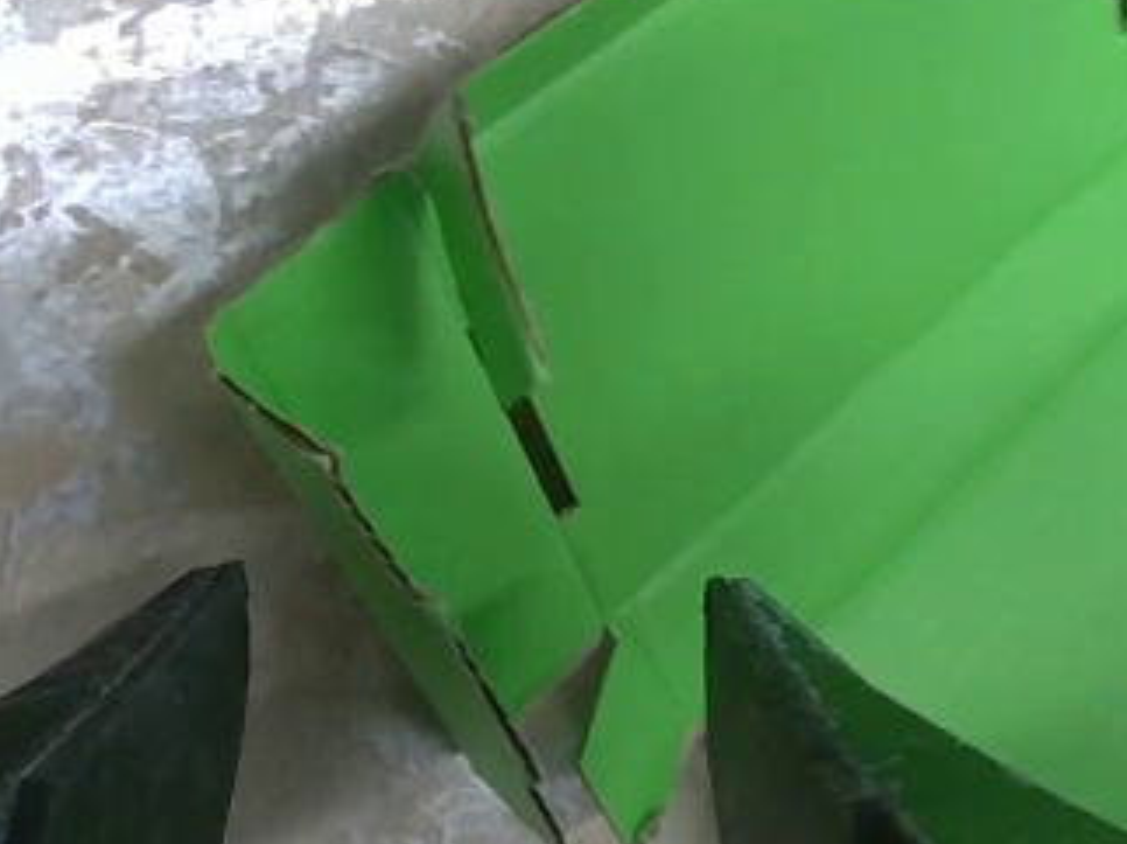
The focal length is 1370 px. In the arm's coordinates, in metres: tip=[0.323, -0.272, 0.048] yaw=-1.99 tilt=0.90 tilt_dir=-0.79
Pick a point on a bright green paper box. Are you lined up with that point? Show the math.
Bright green paper box: at (785, 278)
Spot straight below the gripper: (448, 593)
Gap right in the picture: about 0.054 m
Gap up in the picture: about 0.037 m
Picture right, in the arm's axes = (cos(yaw), sin(yaw)) = (cos(-1.99), sin(-1.99)) = (-0.407, -0.913)
Picture up, in the arm's axes = (-sin(yaw), cos(yaw)) = (0.913, -0.407)
Move = gap right * picture right + gap up * picture up = 0.054 * (-0.407, -0.913) + 0.037 * (0.913, -0.407) = (0.012, -0.064) m
New position = tip + move = (0.323, -0.272) + (0.012, -0.064) = (0.335, -0.336) m
Length of the move = sqrt(0.012^2 + (-0.064)^2) = 0.065 m
Lined up (within 0.02 m)? 0.065 >= 0.02, so no
